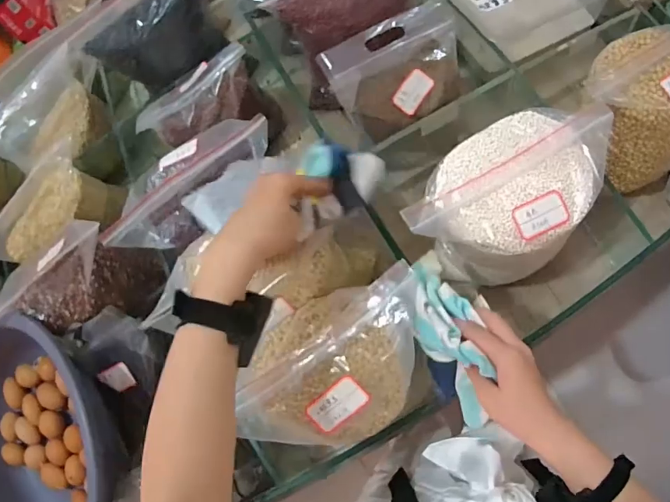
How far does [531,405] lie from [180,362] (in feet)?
0.981

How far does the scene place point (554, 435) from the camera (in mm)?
366

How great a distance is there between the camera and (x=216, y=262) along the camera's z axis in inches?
15.27

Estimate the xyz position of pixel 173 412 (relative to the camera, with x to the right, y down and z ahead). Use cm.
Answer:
(-12.8, 12.3, 34.0)

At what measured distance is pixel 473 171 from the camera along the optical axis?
1.639ft

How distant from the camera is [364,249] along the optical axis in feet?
2.463

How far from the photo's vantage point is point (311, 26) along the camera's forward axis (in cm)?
59.8

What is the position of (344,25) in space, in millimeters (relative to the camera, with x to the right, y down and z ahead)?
(4, -302, 594)

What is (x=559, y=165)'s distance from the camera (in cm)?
48.5

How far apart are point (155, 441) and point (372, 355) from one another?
249 mm

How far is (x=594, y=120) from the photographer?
47.1 cm

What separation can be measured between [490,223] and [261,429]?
32.4 centimetres

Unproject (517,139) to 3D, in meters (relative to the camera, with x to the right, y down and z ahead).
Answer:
(0.203, -0.127, 0.502)

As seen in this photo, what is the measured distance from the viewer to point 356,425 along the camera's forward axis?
0.494 metres

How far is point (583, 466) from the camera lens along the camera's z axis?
0.345 metres
